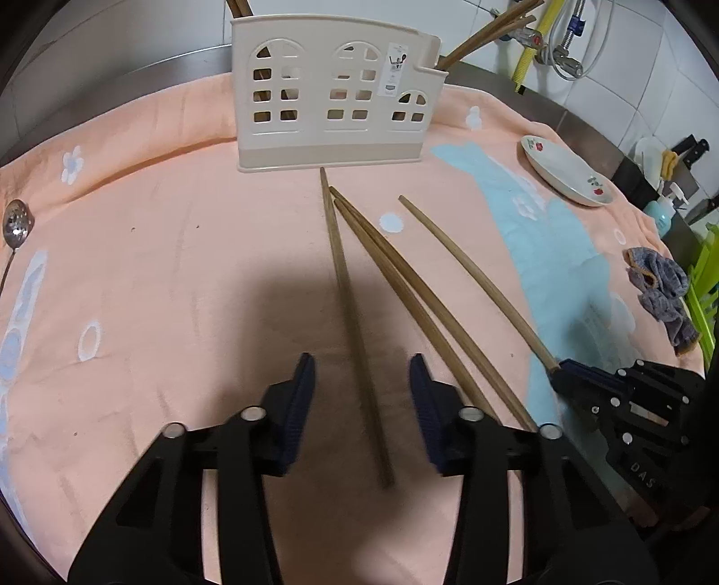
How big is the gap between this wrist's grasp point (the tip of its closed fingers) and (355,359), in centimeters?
0.8

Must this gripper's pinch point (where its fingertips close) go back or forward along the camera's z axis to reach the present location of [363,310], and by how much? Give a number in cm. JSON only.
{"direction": "forward", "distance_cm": 2.6}

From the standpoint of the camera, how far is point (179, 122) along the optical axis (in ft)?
0.659

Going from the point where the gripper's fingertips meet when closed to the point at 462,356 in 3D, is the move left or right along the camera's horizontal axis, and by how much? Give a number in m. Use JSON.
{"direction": "right", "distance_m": 0.057}

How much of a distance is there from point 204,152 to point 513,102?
479mm

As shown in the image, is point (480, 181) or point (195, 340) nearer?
point (195, 340)

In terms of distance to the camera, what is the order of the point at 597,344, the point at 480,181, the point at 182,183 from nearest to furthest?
1. the point at 597,344
2. the point at 182,183
3. the point at 480,181

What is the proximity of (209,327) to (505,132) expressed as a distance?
49.0cm

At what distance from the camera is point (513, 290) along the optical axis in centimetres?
18.6

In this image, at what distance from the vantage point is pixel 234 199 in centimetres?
19.6

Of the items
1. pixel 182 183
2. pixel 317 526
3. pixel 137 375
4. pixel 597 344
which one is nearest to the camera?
pixel 317 526

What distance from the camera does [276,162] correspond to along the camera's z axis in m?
0.223

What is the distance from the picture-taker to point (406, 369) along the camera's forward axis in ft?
0.458

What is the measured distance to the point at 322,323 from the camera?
5.81 inches

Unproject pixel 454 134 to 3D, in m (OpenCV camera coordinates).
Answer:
(0.136, -0.229, 0.346)

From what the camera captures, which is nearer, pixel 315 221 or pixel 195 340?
pixel 195 340

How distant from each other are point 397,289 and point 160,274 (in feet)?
0.508

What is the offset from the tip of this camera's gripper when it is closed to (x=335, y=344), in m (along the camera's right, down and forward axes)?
(-0.014, -0.007, 0.011)

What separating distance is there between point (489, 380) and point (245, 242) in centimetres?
17.5

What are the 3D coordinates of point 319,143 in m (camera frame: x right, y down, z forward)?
(-0.037, -0.130, 0.219)

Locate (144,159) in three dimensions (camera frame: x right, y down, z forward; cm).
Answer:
(-23.4, -14.1, 20.4)

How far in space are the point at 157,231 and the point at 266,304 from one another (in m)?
0.116

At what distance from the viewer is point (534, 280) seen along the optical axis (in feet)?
0.647

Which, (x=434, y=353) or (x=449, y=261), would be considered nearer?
(x=434, y=353)

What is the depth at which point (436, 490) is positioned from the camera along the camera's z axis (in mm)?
104

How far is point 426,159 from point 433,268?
0.165 metres

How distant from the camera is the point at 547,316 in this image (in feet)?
0.579
